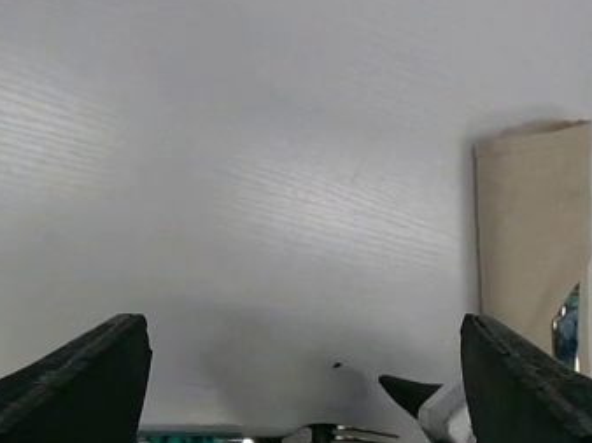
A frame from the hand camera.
closer: point <140, 368> or point <570, 305> ... point <140, 368>
closer: the napkin seen at <533, 225> or point <88, 140> ... point <88, 140>
point <267, 240> z-depth (centimeters) ... 41.4
camera-to-point <373, 67> distance (centimeters) ... 43.3
point <268, 375> depth from viewpoint (centimeters) ... 41.8
